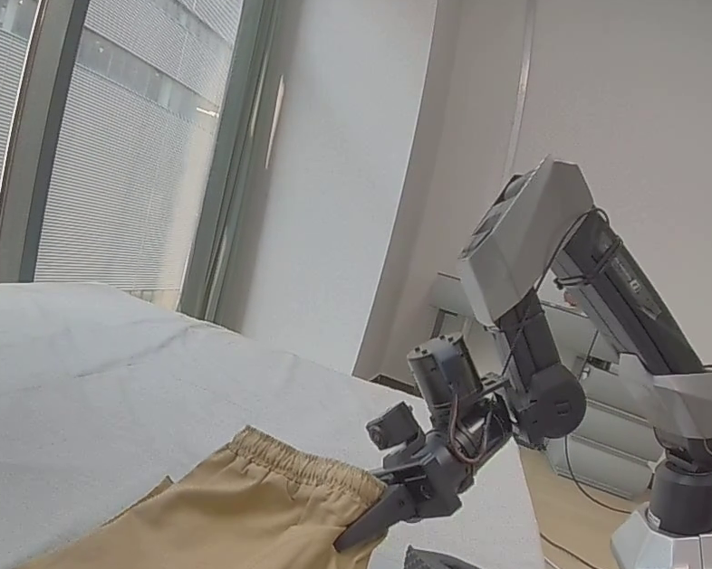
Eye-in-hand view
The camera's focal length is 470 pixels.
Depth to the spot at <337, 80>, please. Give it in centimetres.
Roughly 221.1 centimetres.
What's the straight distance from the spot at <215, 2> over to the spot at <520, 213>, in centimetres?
Roughly 222.6 centimetres.
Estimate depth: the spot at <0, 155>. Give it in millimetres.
Roughly 1182 millimetres.
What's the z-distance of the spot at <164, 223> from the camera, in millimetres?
Roughly 2029 millimetres.
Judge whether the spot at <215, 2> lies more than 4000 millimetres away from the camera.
No.
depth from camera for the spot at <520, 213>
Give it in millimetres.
Roughly 419 millimetres.
